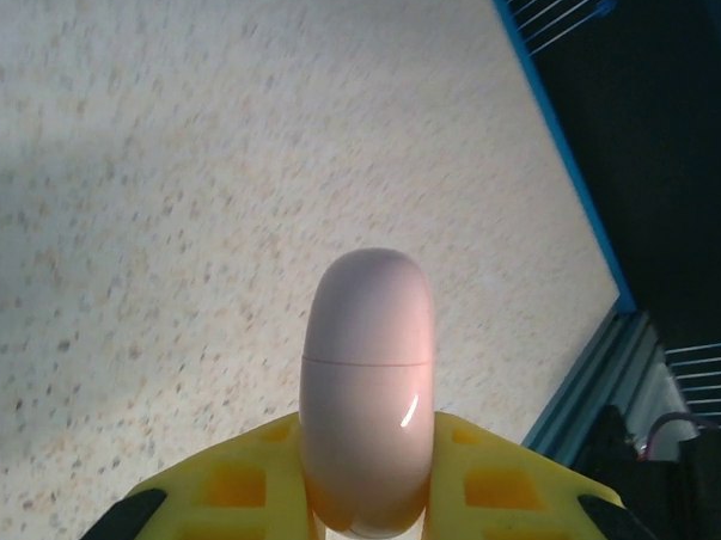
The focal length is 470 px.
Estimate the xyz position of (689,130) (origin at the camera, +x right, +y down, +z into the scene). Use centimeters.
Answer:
(37.0, -15.7, 51.6)

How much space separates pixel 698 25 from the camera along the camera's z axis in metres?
0.48

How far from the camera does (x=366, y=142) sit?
0.32 meters

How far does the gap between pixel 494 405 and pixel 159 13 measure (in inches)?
12.37

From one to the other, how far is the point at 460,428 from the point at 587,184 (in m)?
0.61

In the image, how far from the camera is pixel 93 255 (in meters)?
0.18

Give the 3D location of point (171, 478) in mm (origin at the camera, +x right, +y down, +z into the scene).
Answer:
(-27, 30, 66)

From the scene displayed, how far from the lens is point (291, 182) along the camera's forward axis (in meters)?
0.26

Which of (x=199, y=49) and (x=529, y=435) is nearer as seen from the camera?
(x=199, y=49)

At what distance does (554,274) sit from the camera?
17.71 inches

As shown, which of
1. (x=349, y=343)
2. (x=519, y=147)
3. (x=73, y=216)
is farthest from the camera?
(x=519, y=147)

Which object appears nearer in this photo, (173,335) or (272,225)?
(173,335)

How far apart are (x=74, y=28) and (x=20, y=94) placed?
0.04 metres

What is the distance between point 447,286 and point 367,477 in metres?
0.28

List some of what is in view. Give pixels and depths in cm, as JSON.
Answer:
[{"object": "pale pink charging case", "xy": [367, 355], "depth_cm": 6.4}]

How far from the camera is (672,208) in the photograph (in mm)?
548

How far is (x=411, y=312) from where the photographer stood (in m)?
0.07

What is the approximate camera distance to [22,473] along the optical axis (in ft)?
0.49
